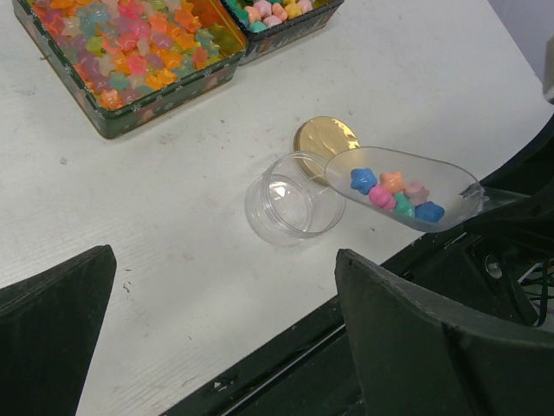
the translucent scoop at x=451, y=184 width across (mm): 55
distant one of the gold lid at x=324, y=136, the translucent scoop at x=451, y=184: gold lid
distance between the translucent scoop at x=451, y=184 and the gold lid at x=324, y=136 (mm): 171
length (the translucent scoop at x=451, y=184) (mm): 121
